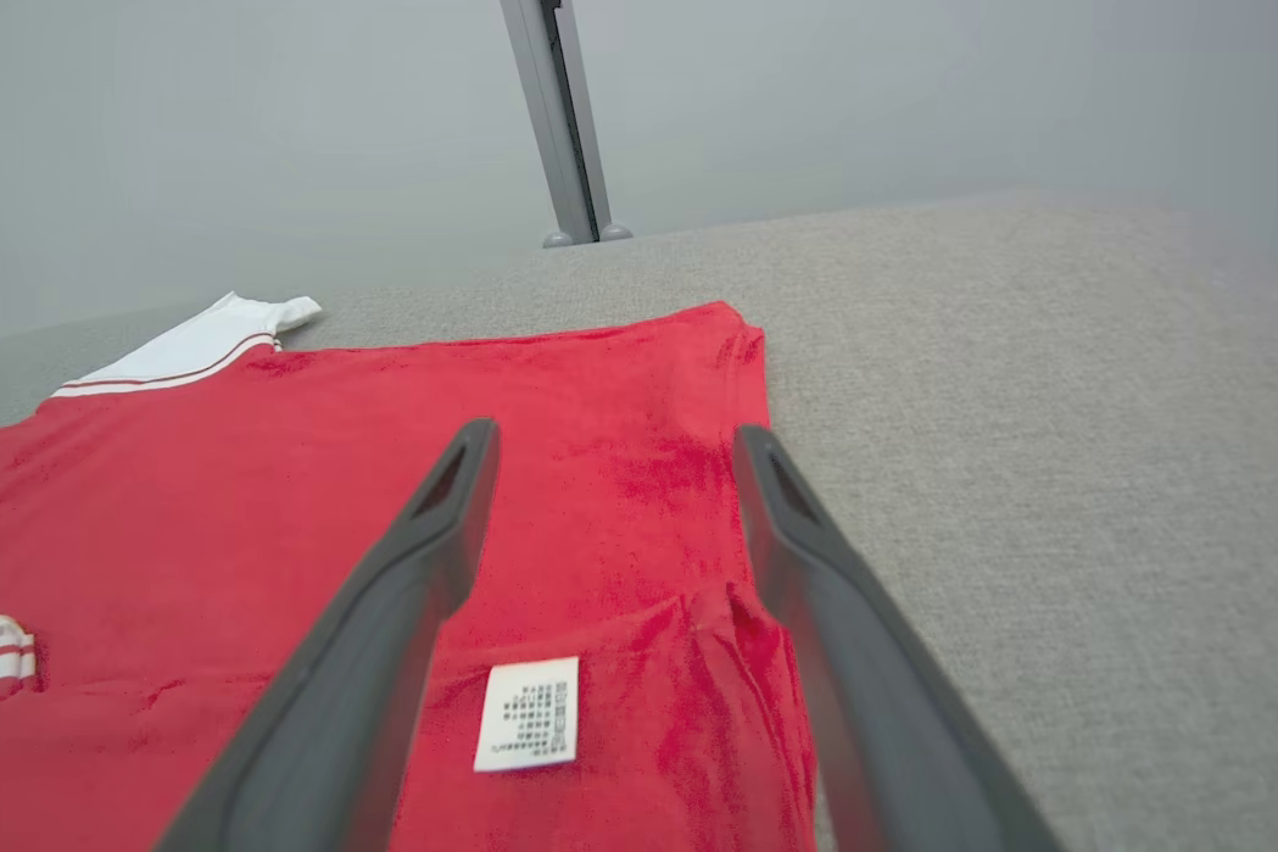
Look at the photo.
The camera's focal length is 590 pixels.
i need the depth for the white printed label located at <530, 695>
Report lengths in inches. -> 6.3 in
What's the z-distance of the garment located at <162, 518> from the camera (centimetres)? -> 25.6 cm
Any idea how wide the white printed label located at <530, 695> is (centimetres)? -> 2.5 cm
